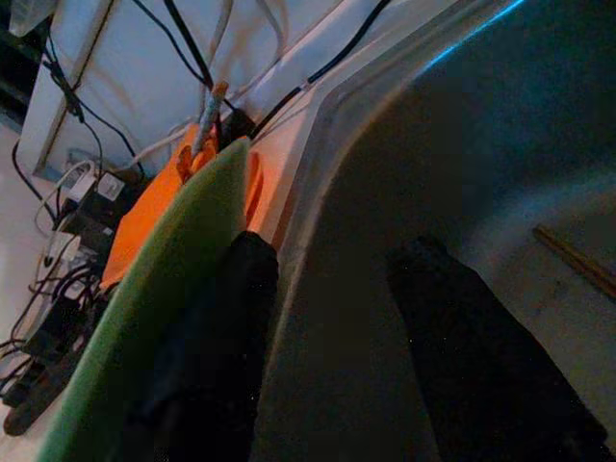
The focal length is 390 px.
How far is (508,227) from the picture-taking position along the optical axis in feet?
1.07

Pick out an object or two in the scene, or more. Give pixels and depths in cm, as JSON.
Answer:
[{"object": "thin stick", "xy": [577, 259], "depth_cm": 29.2}, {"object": "green plate", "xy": [164, 297], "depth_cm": 6.7}]

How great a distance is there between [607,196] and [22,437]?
74.9cm

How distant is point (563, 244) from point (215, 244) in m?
0.31

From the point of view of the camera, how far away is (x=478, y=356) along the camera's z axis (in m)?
0.06

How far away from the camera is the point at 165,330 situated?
67 millimetres

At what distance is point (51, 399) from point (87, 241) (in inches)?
9.31

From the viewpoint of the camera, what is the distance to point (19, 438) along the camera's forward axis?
1.847ft

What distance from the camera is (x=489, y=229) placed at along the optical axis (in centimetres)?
32.7

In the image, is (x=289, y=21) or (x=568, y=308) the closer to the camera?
(x=568, y=308)

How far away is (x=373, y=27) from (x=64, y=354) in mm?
526

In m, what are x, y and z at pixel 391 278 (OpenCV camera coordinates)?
(0.022, 0.013, 0.098)

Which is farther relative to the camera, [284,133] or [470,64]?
[284,133]

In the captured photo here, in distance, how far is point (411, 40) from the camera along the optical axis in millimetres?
286

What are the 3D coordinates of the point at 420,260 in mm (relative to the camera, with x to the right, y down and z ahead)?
(26, 8, 89)

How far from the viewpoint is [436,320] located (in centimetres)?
7.5

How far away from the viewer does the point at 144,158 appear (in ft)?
1.99
